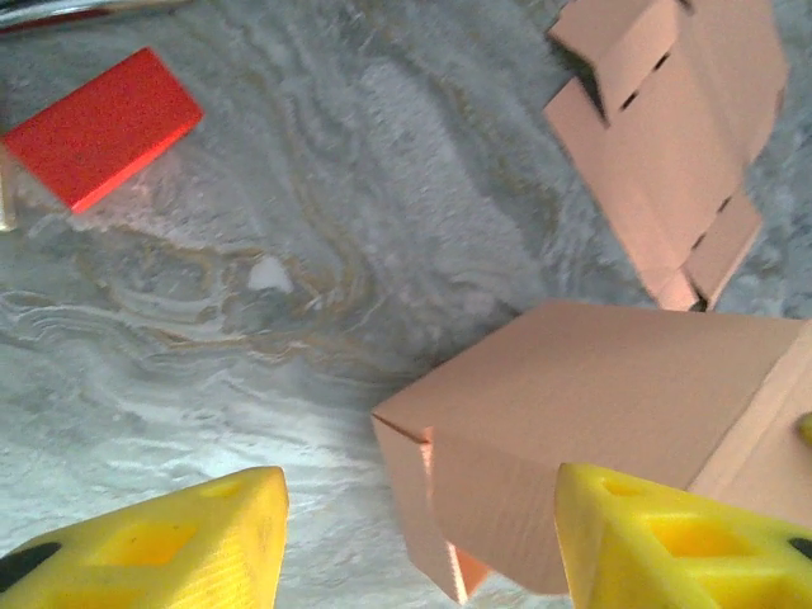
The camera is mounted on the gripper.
camera depth of the paper box at pixel 683,400 - 180 millimeters
required lateral move for the paper box at pixel 683,400 - right
Image up/down needed from the gripper's centerline for the red block - up
the red block L-R distance from jaws - 115 millimeters left
the red block approach-axis distance ahead of gripper - 110 millimeters
